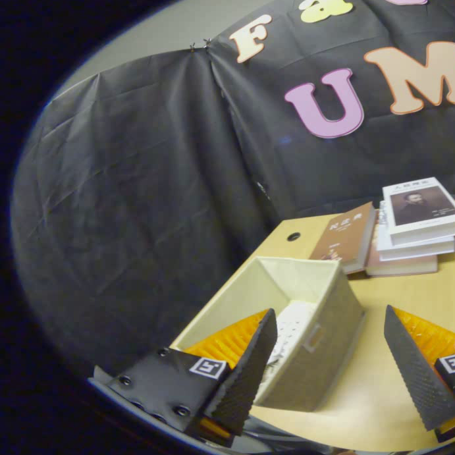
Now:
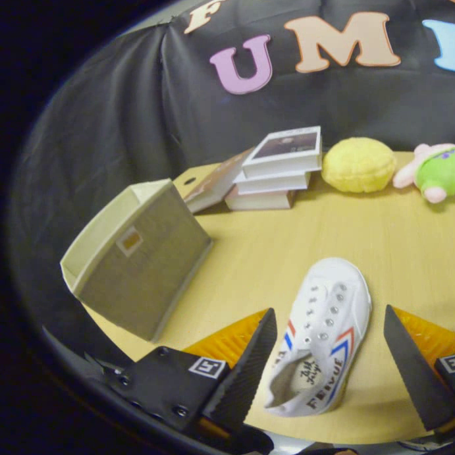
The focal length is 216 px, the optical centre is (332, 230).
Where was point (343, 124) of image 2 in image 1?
[445, 168]
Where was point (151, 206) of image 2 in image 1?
[329, 297]
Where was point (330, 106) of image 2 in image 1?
[429, 149]
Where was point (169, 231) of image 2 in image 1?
[340, 314]
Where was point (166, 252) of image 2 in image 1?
[337, 336]
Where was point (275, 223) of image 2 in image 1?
[428, 288]
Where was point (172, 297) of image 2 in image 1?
[337, 374]
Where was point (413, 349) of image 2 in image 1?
on the gripper
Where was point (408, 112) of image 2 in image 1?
out of view
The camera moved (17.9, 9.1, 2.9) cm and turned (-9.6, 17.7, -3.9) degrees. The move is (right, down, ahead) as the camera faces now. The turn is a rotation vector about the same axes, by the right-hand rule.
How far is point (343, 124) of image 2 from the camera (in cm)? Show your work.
In image 1: (445, 168)
Lens distortion: too large to triangulate
Depth by eye ≈ 74.2 cm
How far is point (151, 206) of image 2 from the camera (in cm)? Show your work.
In image 1: (329, 297)
Lens distortion: too large to triangulate
Depth by eye ≈ 24.4 cm
